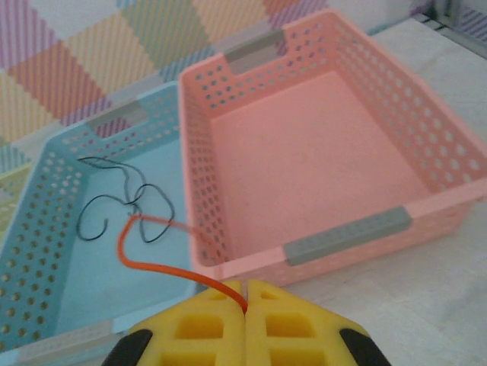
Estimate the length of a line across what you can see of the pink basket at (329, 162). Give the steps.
Physical size: about 21.1 cm
Edges: (186, 183), (445, 105)
Apparent size = sqrt((445 - 186)^2 + (183 - 105)^2) = 270 px
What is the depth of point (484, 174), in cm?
19.1
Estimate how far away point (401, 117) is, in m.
0.280
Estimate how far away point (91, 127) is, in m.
0.405
